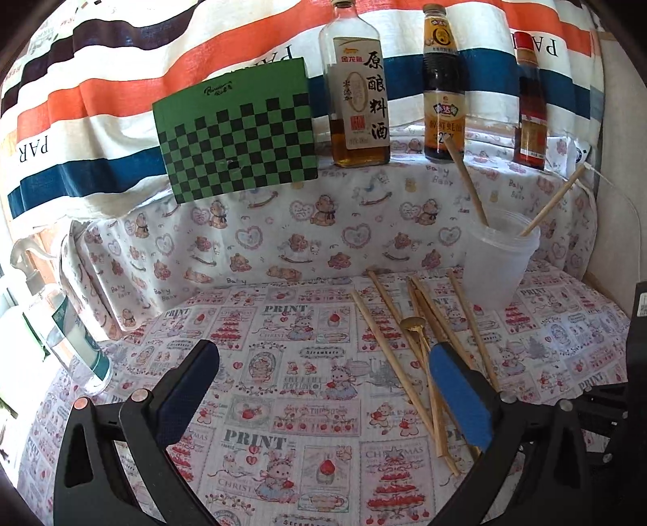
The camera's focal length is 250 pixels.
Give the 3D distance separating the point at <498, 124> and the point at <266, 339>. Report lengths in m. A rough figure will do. The straight-line distance between the point at <498, 124> and the point at <266, 339> is 0.40 m.
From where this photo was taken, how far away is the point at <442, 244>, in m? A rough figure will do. Seen from the camera, the point at <442, 244> lies at a depth of 0.31 m.
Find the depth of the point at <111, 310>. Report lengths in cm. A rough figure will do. The point at <111, 310> sits 39 cm from the camera.
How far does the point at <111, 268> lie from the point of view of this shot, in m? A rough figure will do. The range from the camera to the point at <111, 268> is 0.33 m.
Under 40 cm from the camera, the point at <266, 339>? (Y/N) Y
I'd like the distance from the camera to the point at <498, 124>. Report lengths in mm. Relative to the camera, the point at <498, 124> sits at a depth of 223 mm.
